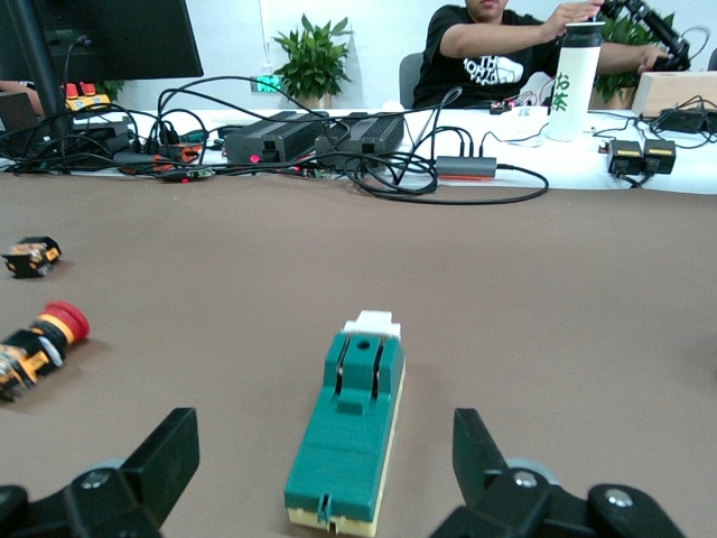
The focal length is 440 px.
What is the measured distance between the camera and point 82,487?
0.335 ft

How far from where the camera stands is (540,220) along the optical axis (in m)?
0.533

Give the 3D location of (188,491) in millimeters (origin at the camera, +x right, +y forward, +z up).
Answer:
(-96, 239, -120)

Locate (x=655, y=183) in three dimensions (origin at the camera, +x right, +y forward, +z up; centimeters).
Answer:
(44.6, 65.1, 13.8)

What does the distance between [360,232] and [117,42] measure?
0.669 meters

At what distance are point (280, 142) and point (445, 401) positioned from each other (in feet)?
1.969

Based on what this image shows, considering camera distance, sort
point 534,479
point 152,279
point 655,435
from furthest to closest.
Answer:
point 152,279
point 655,435
point 534,479

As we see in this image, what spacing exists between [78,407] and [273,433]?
0.141m

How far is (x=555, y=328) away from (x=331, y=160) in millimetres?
483

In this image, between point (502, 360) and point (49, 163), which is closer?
point (502, 360)

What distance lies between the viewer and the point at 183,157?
823 millimetres

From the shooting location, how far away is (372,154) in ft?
2.348

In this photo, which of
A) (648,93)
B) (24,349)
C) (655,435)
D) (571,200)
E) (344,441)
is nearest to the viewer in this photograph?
(344,441)

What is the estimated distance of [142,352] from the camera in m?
0.344

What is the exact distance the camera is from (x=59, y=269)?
47.2 cm

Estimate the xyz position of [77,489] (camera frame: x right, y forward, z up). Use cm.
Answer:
(-6.7, 10.2, -5.1)

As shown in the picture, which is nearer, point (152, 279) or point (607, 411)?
point (607, 411)

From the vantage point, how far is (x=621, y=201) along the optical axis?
574 mm

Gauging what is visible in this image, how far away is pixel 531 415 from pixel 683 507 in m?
0.084

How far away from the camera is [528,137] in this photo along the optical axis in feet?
2.986

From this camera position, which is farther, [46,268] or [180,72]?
[180,72]

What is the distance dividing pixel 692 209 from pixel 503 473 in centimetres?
59.1

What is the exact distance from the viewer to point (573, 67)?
0.828 metres
